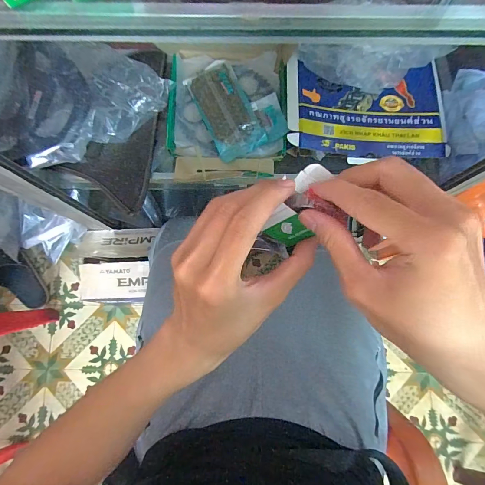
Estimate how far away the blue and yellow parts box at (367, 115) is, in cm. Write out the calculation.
Edges: (287, 108), (443, 114)
Actual size ≈ 30.0 cm
Size in pixels = √((443 − 287)² + (114 − 108)²) = 156 px
Focal length ≈ 310 px
Distance from the camera = focal length × actual size ÷ size in pixels = 310 × 30.0 ÷ 156 = 59.6 cm
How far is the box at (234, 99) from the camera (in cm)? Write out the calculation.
Edges: (167, 109), (285, 108)
Actual size ≈ 23.6 cm
Size in pixels = √((285 − 167)² + (109 − 108)²) = 118 px
Distance from the camera = focal length × actual size ÷ size in pixels = 310 × 23.6 ÷ 118 = 62.0 cm
